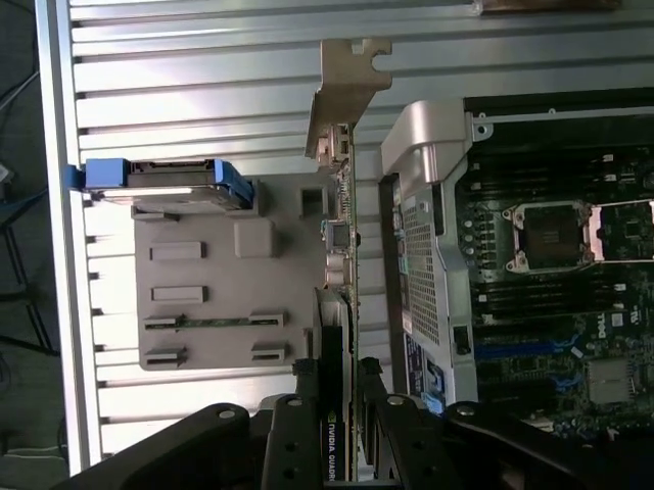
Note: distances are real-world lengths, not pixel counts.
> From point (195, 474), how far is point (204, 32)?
~18.6 inches
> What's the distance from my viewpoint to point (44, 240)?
~51.6 inches
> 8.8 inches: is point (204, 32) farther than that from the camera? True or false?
true
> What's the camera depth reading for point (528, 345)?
~16.6 inches
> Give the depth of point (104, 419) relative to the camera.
~17.4 inches
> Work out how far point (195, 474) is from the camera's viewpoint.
~3.5 inches
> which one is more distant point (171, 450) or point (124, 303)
point (124, 303)
